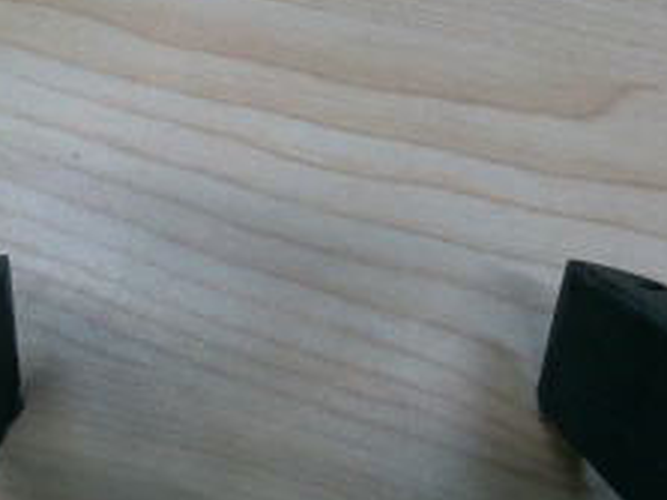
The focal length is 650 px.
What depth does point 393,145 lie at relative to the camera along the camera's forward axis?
0.13 m

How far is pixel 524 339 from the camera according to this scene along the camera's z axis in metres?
0.11

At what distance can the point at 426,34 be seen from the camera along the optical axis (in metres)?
0.14

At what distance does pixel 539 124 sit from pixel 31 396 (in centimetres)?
10.5

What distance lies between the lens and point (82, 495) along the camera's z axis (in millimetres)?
88

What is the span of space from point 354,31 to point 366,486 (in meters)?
0.09

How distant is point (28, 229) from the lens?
10.7cm

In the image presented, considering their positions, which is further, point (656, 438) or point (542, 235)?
point (542, 235)

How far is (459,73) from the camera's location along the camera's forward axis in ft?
0.45

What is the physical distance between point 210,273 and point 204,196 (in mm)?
16

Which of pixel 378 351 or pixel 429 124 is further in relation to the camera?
pixel 429 124

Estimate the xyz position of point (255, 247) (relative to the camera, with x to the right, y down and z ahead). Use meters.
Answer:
(-0.014, -0.001, 0.112)

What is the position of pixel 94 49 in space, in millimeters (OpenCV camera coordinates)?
(-49, -42, 129)

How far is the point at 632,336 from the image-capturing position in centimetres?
8.0

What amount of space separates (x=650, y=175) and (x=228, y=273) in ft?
0.26

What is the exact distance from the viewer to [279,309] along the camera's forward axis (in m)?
0.11

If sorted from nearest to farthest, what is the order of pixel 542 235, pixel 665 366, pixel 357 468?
pixel 665 366 → pixel 357 468 → pixel 542 235

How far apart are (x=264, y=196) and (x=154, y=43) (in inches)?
1.72

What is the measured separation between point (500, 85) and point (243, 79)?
2.02 inches

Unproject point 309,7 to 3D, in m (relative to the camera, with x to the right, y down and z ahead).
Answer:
(-0.006, -0.052, 0.142)

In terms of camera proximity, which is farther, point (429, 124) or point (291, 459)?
point (429, 124)

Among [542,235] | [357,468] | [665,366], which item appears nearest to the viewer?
[665,366]

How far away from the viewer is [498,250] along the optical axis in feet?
0.39
